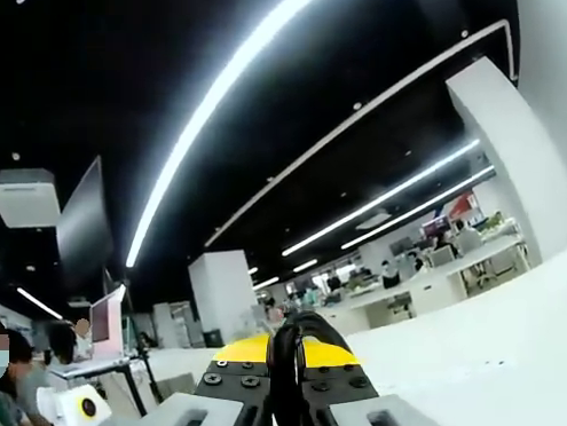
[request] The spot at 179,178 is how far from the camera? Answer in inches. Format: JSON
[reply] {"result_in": 115.9}
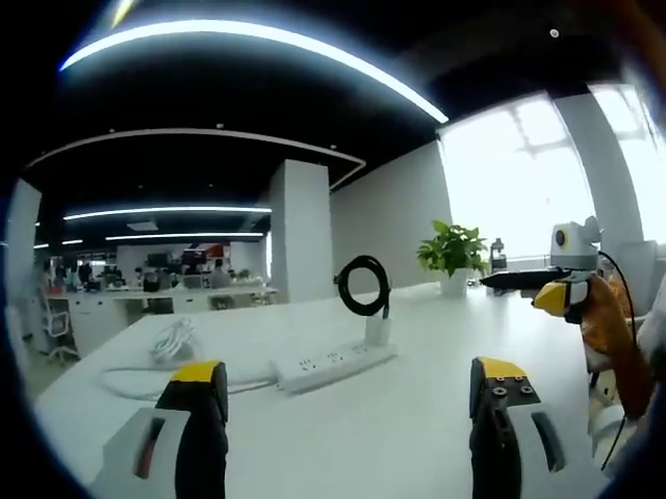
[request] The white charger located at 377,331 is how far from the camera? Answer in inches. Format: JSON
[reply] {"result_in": 13.4}
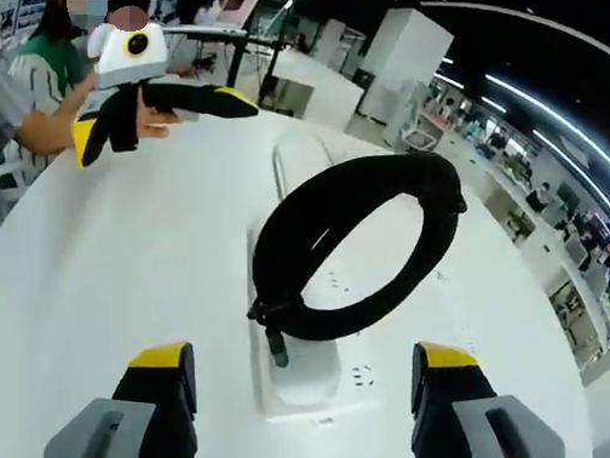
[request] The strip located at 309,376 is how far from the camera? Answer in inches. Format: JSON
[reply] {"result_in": 4.5}
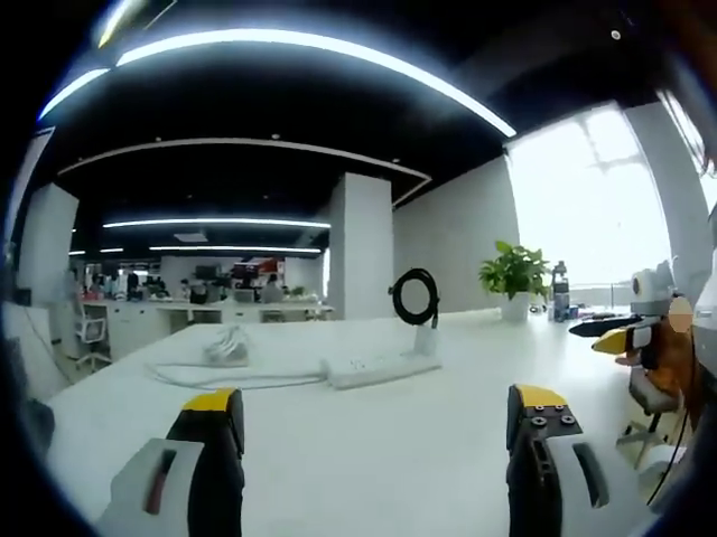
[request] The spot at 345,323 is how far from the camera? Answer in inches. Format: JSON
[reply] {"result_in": 40.6}
